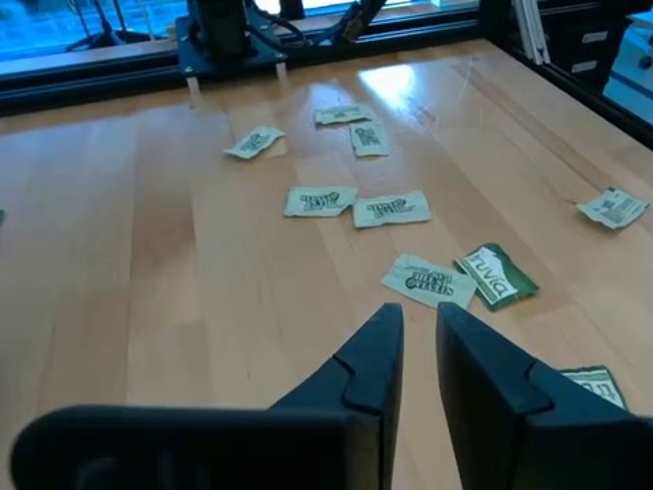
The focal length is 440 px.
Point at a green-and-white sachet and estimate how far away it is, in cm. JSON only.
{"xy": [312, 202], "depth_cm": 37.1}
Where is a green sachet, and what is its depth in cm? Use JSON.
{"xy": [505, 285], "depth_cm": 30.2}
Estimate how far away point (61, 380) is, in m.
0.257
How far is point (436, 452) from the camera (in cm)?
22.6
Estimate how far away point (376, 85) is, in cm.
53.1
